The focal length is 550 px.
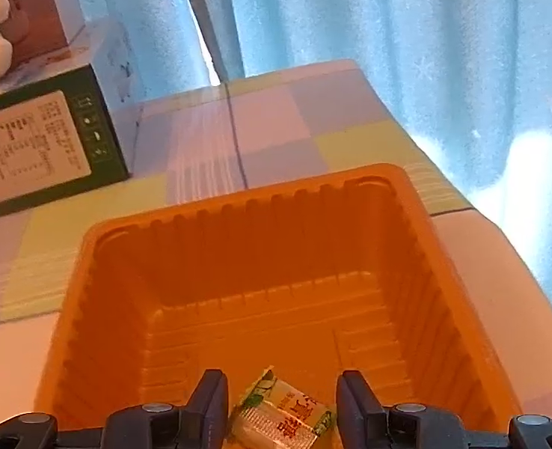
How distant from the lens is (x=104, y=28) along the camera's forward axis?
62.6 centimetres

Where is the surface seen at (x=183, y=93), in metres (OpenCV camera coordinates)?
(-0.123, -0.175, 0.733)

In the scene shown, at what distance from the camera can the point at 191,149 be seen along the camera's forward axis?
584 mm

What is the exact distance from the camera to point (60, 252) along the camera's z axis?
0.47 m

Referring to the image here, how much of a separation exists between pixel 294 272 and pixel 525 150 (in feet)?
1.97

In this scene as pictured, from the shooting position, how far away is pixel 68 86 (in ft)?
1.62

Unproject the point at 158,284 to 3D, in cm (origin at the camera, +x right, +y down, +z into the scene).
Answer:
(-8.0, 4.1, 37.6)

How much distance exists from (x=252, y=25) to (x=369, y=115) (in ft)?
0.98

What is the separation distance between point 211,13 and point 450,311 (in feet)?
1.97

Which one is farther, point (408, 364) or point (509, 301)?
point (509, 301)

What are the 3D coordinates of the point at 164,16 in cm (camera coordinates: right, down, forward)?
(-15.0, -28.1, 71.4)

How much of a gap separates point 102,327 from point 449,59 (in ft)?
2.06

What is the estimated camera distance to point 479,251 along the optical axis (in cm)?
37.1

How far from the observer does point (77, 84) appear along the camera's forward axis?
0.49 m

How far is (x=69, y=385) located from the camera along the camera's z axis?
26.4cm

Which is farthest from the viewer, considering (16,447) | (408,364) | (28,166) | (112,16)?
(112,16)

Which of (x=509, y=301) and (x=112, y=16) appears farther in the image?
(x=112, y=16)

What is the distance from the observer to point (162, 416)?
94mm

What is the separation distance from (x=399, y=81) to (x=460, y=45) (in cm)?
10.7

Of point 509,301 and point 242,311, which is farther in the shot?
point 242,311

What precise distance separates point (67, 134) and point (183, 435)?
0.48 m

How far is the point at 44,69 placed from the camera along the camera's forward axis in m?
0.52

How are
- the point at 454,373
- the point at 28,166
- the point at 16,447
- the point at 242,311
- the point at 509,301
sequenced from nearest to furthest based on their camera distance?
1. the point at 16,447
2. the point at 454,373
3. the point at 509,301
4. the point at 242,311
5. the point at 28,166
